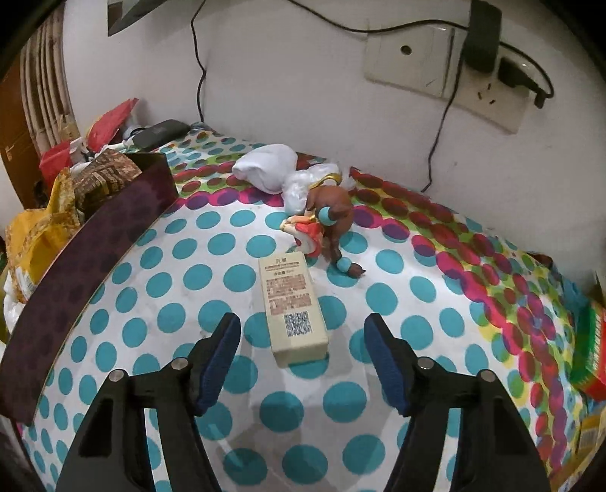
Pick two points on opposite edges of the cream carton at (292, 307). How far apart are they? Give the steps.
Real size ~ 2.8 cm
Edge pixels: (265, 313), (318, 302)
Size in pixels = sqrt((318 - 265)**2 + (313 - 302)**2) = 54 px
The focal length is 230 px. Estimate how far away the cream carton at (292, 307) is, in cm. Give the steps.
Depth = focal length * real size / size in pixels = 230 * 2.8 / 54 = 11.9 cm
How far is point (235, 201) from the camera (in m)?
0.227
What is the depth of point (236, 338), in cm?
10.9
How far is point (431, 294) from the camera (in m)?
0.157
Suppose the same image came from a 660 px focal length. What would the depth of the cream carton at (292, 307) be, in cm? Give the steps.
Depth = focal length * real size / size in pixels = 660 * 2.8 / 54 = 34.2 cm
